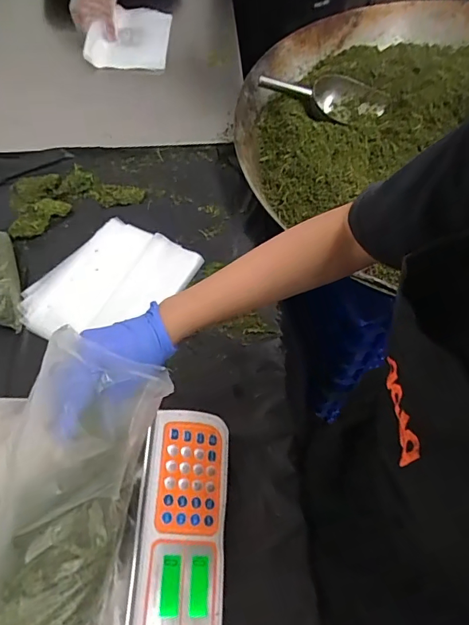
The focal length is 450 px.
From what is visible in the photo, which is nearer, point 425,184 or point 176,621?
point 425,184

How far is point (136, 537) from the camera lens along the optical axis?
1.537 ft

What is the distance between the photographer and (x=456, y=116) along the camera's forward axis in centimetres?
92.2

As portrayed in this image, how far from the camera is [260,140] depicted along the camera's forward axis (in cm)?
91.0

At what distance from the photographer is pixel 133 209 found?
80.1 centimetres

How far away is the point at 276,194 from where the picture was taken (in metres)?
0.811

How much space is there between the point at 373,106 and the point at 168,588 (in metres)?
0.947

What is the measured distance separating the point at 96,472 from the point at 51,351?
0.116m

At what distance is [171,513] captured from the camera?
0.500 m

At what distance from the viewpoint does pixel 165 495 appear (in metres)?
0.505

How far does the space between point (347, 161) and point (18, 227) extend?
0.590 m

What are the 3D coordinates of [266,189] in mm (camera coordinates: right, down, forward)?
(59, -223, 822)

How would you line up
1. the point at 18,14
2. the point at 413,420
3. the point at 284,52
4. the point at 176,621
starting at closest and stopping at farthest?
1. the point at 413,420
2. the point at 176,621
3. the point at 284,52
4. the point at 18,14

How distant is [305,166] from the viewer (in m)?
0.799

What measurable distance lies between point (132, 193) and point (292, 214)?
0.290 meters

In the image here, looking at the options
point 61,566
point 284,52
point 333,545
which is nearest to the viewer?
point 61,566

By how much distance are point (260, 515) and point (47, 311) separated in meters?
0.435

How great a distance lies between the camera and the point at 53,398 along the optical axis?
0.408 metres

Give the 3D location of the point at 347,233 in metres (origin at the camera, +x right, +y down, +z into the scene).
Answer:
(0.114, -0.079, 0.456)

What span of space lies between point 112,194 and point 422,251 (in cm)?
68.7

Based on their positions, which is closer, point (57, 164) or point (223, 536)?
point (223, 536)

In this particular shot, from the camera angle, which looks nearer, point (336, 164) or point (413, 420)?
point (413, 420)

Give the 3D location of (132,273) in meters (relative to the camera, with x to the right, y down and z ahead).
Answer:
(-0.166, -0.063, 0.741)
